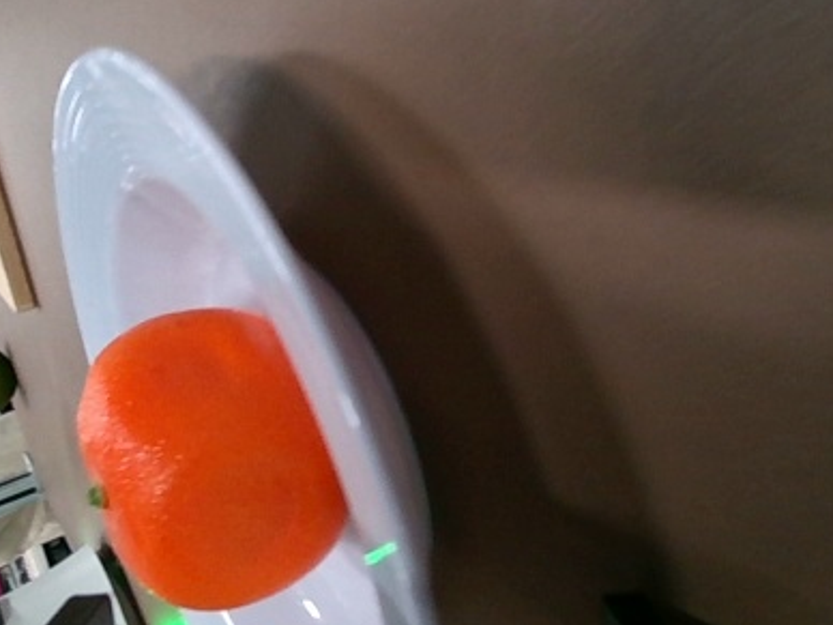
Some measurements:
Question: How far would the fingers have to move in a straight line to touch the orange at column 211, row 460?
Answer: 4.5 centimetres

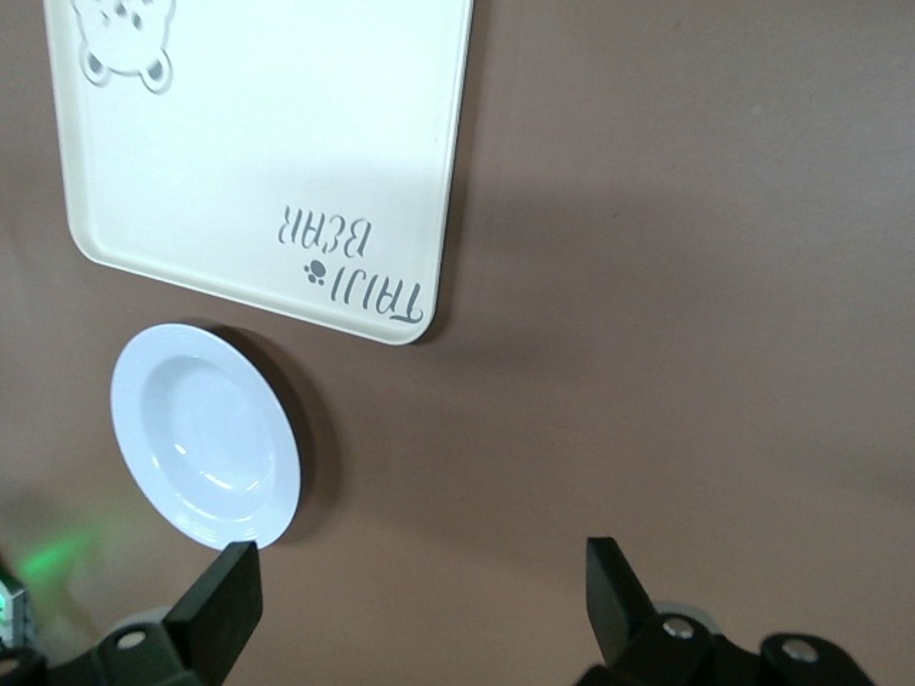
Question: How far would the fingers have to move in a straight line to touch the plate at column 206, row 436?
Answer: 41.4 centimetres

